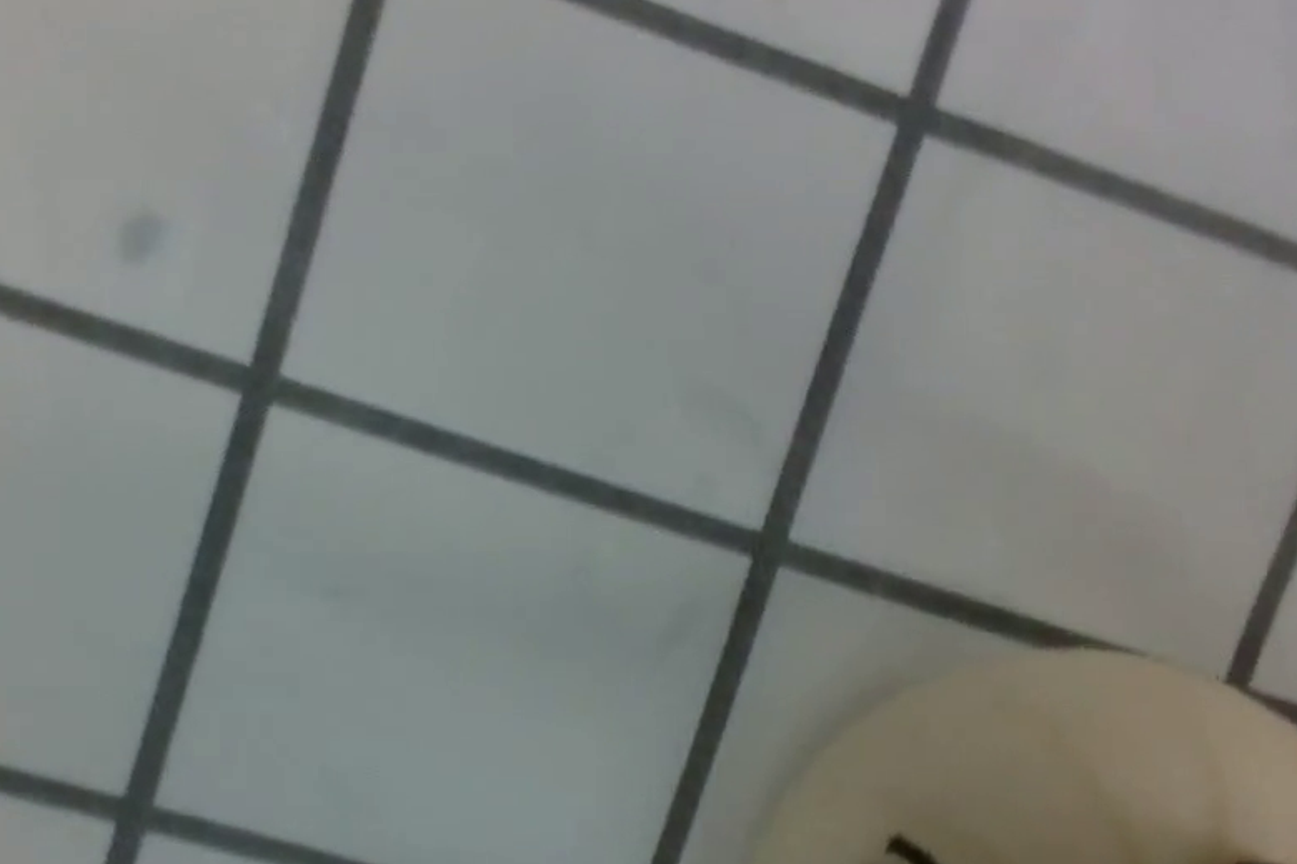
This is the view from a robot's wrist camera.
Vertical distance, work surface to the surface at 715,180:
0 cm
